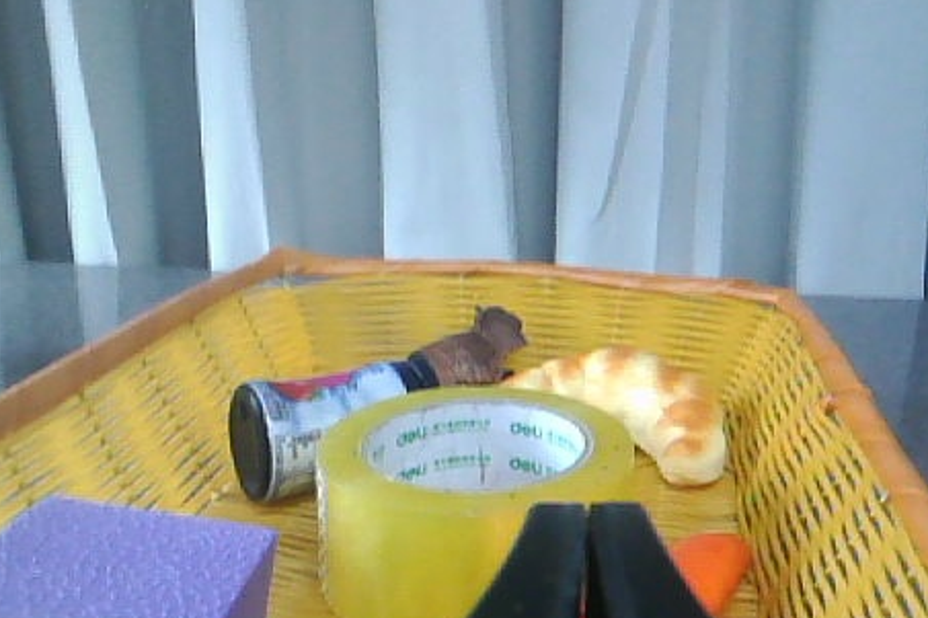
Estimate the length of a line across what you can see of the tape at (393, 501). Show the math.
True size ≈ 11.3 cm
Opposite edges: (323, 587), (557, 397)
Apparent size = √((557 − 323)² + (587 − 397)²) = 301 px
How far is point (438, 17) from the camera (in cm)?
71.8
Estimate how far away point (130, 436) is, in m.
0.37
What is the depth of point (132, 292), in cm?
71.5
